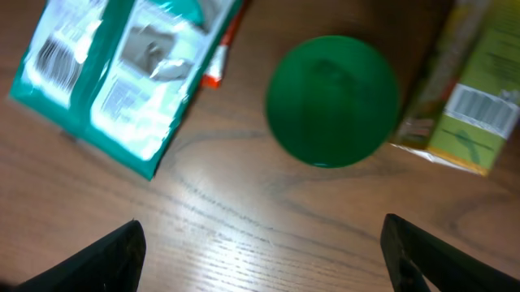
Q1. A person stands across from the camera looking straight at it. To that person, is the barcode at <58, 67> on the right or left side of the package at <477, 120>?
A1. right

Q2. Viewed upside down, would the package at <477, 120> look lower in the photo than the barcode at <58, 67>?
A2. no

Q3. Listing the barcode at <58, 67> and the package at <477, 120> by position from left to right, someone accidentally reversed the order. Which ended up first, the package at <477, 120> or the barcode at <58, 67>?
A3. the package

Q4. Turn the image a quarter turn anticlockwise: which of the package at <477, 120> or the barcode at <58, 67> is then nearer the left-hand edge?
A4. the barcode

